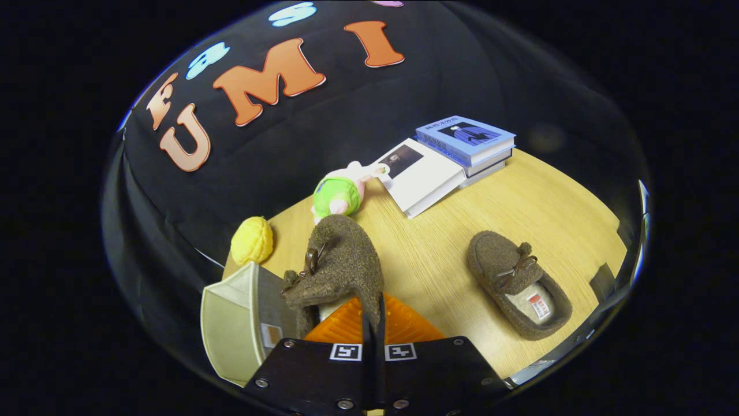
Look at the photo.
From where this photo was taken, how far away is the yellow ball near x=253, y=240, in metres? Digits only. 0.446
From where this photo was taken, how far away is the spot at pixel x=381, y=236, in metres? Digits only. 0.402
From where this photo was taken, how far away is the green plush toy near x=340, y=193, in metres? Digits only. 0.398
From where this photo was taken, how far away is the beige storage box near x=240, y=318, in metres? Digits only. 0.265
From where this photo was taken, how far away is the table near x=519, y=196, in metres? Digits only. 0.324
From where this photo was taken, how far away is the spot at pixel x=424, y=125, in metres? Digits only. 0.669
